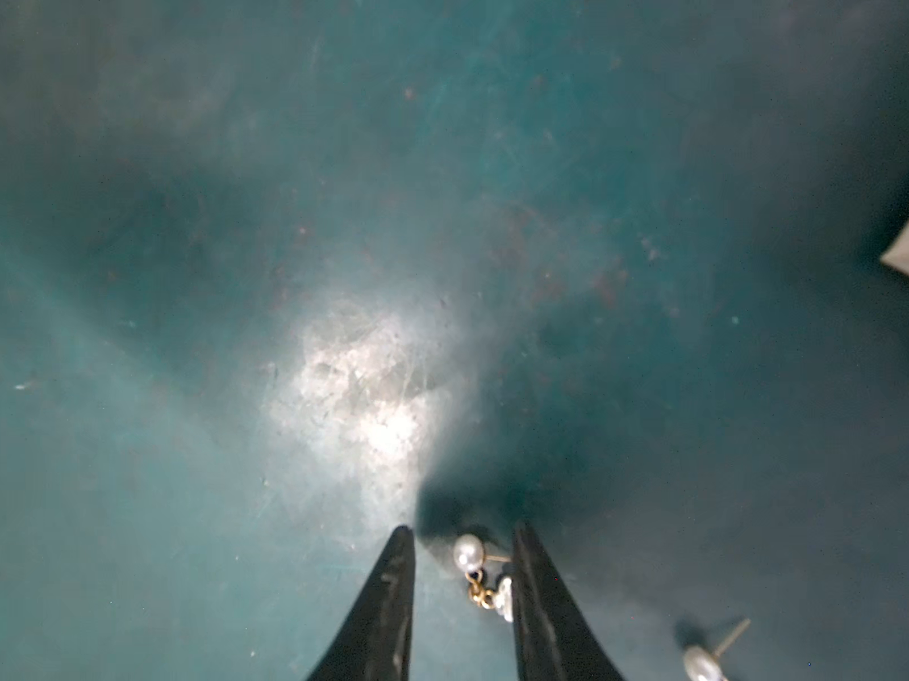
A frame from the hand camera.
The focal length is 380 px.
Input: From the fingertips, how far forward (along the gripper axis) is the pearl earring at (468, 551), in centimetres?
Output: 0.7 centimetres
